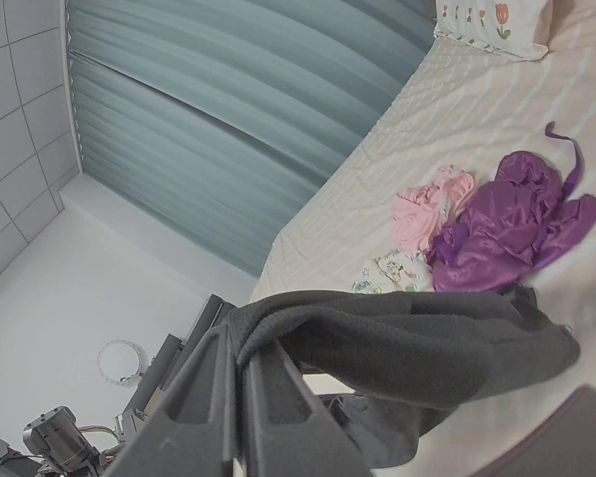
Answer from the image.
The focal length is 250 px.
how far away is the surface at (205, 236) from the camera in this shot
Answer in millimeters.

2817 millimeters, roughly.

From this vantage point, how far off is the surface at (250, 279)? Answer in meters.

I'd estimate 3.123 meters.

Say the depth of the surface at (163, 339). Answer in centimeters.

Maybe 256.3 centimeters.

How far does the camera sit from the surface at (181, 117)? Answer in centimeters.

It's roughly 164.2 centimeters from the lens.

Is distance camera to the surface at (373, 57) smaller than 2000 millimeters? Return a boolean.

true

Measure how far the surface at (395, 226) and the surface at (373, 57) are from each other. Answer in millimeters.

Estimated: 1132 millimeters.

